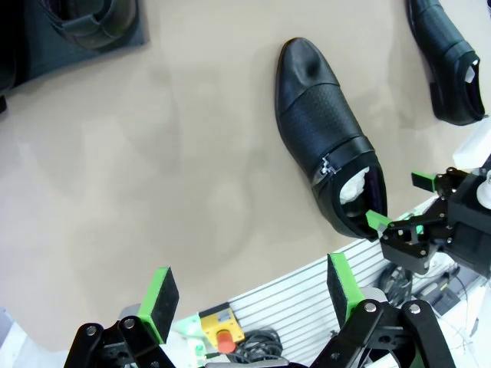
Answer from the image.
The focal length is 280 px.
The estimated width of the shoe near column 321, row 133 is 90 millimetres.
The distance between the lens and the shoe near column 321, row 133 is 315 millimetres.
